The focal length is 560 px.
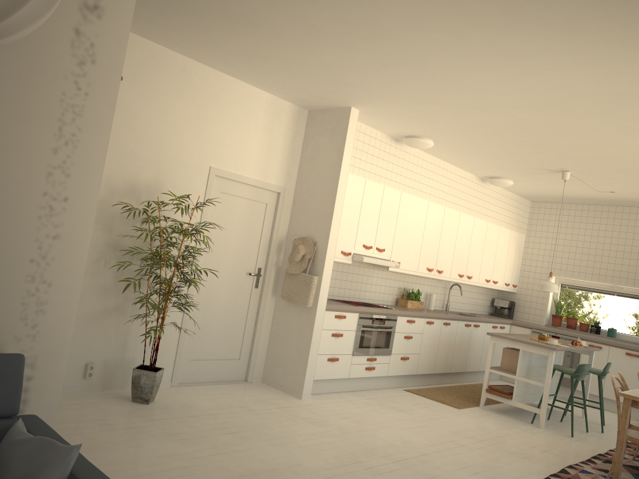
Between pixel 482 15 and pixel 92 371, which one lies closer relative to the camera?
pixel 482 15

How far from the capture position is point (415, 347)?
6.83 m

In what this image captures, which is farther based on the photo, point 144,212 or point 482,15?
point 144,212

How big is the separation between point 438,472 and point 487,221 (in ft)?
16.2

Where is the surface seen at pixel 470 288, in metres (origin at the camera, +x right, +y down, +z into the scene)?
(2.37, 0.77, 8.79)

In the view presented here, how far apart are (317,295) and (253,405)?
1199 mm

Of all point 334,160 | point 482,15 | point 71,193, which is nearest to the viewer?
point 71,193

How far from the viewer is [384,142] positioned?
21.0ft

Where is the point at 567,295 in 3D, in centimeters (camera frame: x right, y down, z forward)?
(391, 88, 885)

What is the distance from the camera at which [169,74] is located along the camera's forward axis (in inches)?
188

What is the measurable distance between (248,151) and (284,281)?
1.35 meters

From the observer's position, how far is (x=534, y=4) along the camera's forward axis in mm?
2995

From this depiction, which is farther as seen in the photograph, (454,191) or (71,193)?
(454,191)

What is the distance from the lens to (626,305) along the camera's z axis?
8261mm

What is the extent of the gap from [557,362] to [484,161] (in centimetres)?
266

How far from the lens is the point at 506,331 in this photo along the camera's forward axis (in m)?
8.56

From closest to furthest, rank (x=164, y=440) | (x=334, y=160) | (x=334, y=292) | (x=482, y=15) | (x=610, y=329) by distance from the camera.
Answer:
(x=482, y=15) < (x=164, y=440) < (x=334, y=160) < (x=334, y=292) < (x=610, y=329)

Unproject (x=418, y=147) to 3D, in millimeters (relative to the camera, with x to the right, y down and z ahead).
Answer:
(1118, -1046, 6341)

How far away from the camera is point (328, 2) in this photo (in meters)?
3.38

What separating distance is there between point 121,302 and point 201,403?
1078mm

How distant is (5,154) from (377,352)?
4678 millimetres

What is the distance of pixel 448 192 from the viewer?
746cm

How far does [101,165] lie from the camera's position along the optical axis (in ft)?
8.70
